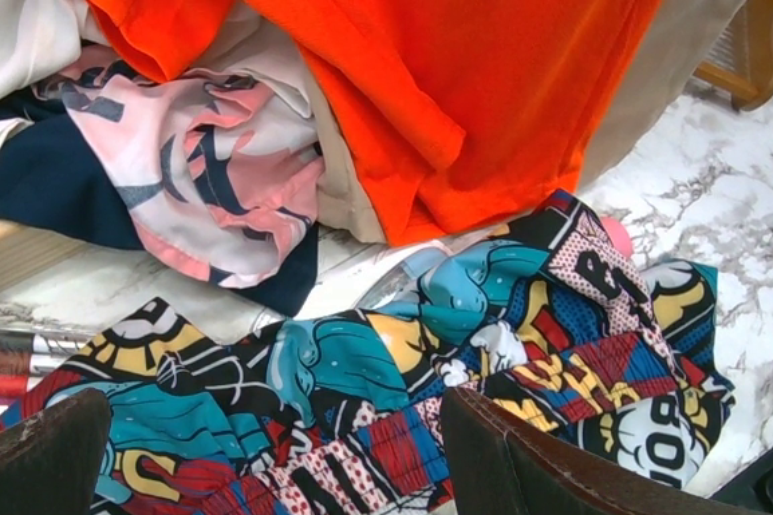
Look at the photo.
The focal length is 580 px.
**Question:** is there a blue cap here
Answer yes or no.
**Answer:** No.

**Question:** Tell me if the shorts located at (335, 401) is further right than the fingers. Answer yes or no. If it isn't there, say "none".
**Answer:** Yes.

